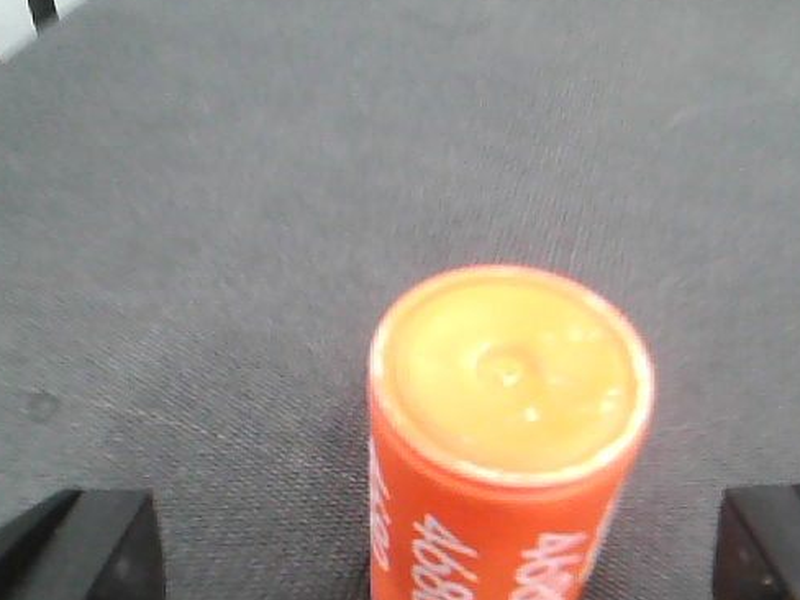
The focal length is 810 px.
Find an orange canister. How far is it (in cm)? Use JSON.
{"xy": [510, 382], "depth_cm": 11.9}
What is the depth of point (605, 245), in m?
0.260
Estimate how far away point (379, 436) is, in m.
0.117
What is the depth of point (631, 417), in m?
0.118
